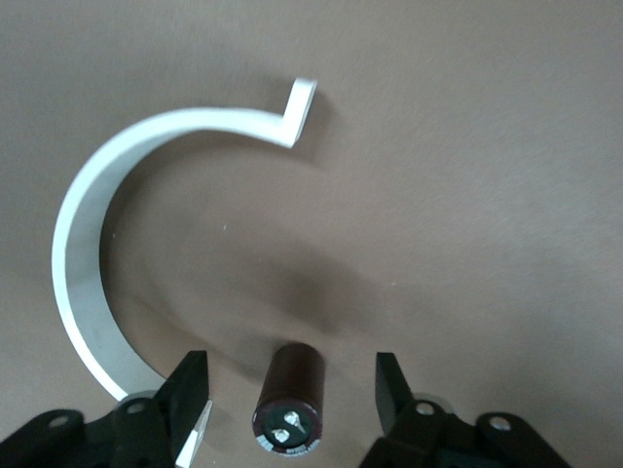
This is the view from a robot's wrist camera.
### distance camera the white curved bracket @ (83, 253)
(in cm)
17.7 cm

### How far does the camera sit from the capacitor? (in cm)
14.9 cm

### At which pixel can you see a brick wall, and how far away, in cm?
I can't tell, because I don't see any brick wall.

